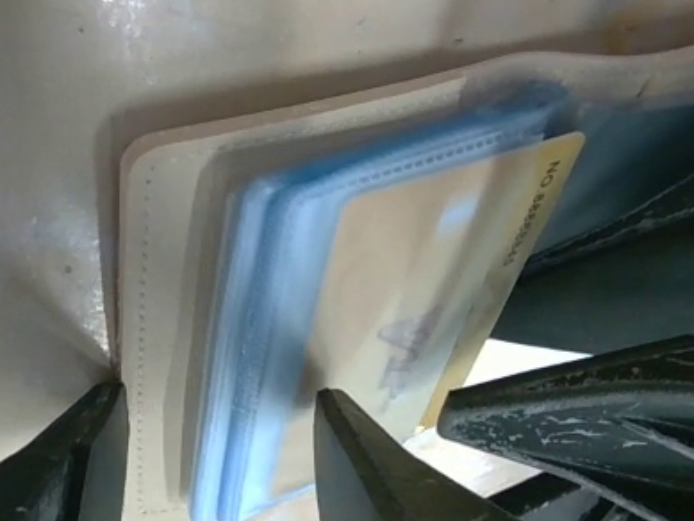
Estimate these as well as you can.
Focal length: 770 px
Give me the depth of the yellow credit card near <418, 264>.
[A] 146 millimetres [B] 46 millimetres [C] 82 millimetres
A
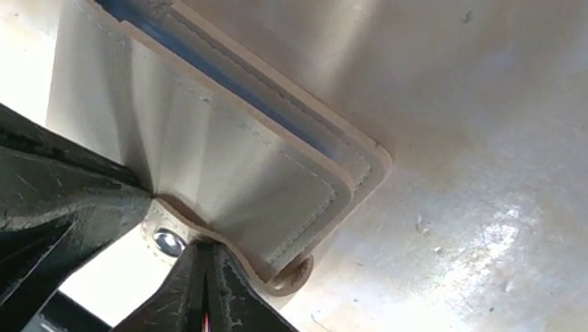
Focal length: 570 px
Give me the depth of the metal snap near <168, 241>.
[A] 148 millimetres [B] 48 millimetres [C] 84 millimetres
A
